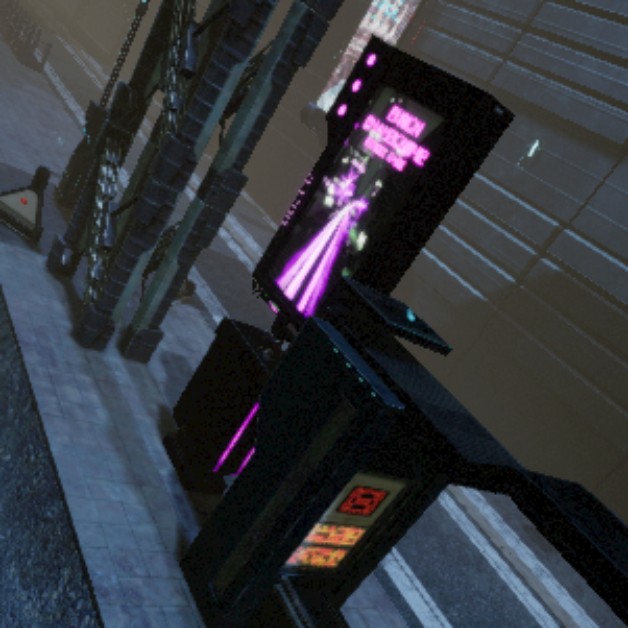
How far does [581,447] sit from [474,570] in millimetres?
7637

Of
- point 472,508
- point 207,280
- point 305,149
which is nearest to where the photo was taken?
point 472,508

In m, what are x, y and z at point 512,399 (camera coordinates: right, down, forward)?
(5.83, 2.72, 20.58)

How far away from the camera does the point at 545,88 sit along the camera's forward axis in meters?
23.2

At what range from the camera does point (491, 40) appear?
83.5 feet

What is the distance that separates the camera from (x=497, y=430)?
2056 centimetres

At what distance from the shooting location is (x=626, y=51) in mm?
21581

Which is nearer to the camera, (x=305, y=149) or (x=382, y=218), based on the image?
(x=382, y=218)

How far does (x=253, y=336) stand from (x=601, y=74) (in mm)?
16797

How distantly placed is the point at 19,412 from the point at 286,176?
966 inches

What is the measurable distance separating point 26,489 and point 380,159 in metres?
5.96

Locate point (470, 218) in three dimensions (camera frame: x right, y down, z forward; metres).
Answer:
(4.96, -2.84, 23.67)

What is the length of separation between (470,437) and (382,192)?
322 cm

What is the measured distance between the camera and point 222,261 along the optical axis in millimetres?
21018

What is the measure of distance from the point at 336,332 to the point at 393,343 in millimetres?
916

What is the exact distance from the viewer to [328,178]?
30.0 ft

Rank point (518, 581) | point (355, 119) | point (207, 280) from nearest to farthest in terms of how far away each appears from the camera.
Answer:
point (355, 119) → point (518, 581) → point (207, 280)

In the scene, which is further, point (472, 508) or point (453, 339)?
point (453, 339)

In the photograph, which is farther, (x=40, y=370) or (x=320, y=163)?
(x=40, y=370)

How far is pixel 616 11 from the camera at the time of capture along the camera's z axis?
73.0 feet

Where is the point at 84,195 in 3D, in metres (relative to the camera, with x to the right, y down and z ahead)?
(-4.32, -2.11, 12.75)

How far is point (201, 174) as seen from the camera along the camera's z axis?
31.7 m

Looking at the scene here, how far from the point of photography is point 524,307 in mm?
21101
